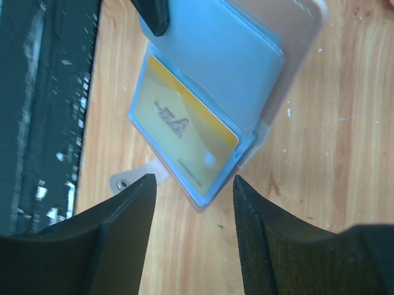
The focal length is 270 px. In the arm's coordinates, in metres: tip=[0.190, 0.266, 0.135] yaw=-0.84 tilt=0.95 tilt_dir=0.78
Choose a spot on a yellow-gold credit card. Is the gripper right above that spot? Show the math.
Yellow-gold credit card: at (189, 130)
Going straight down, the gripper lands at: (194, 179)
Gap right in the picture ≈ -0.002 m
Gap up in the picture ≈ 0.029 m
Picture right, in the arm's axes = (cos(yaw), sin(yaw)) = (cos(-0.84), sin(-0.84)) = (0.667, -0.745)
Picture up, in the arm's axes = (-sin(yaw), cos(yaw)) = (0.745, 0.667)
Move = gap right × picture right + gap up × picture up = -0.002 × (0.667, -0.745) + 0.029 × (0.745, 0.667) = (0.020, 0.021) m
Target = tip + move = (0.190, 0.266) + (0.020, 0.021) = (0.210, 0.287) m
Length of the move = √(0.020² + 0.021²) = 0.029 m
Lined up (within 0.02 m)? 0.029 ≥ 0.02, so no
